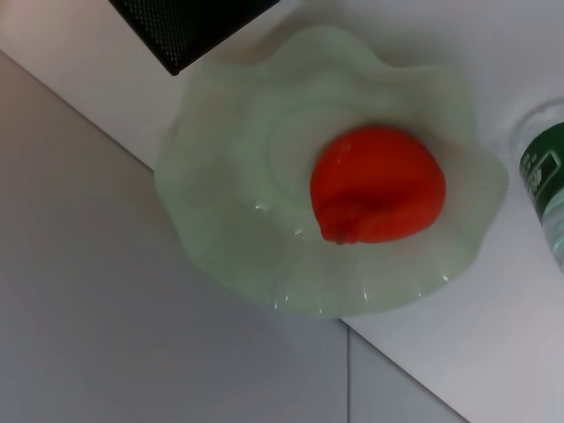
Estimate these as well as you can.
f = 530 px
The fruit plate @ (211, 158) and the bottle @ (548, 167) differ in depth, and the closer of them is the bottle.
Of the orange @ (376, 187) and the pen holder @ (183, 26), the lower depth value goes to the pen holder.
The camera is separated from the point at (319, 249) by 421 millimeters.
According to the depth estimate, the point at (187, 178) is 362 millimeters from the camera.
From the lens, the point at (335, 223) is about 332 millimeters away.
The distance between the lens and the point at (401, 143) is 336 millimeters.
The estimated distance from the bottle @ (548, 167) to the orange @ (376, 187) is 96 millimeters.
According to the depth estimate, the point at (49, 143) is 358 millimeters from the camera.
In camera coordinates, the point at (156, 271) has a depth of 363 millimeters.
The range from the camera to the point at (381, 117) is 360 millimeters.
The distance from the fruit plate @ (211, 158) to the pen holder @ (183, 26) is 147 millimeters.
